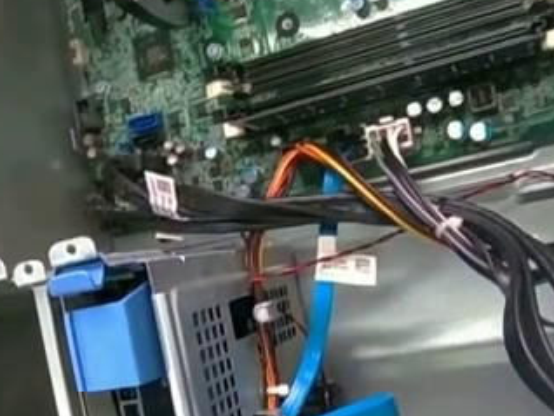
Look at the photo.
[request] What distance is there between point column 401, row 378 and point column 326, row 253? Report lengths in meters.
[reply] Approximately 0.094 meters.
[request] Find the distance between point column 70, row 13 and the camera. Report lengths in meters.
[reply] Close to 0.380 meters.
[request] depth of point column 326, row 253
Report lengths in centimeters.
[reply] About 28.3 centimeters.
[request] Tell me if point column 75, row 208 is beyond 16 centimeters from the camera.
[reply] Yes
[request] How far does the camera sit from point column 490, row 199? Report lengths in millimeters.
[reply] It's 315 millimeters away.
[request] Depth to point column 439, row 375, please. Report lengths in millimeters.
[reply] Around 330 millimeters.
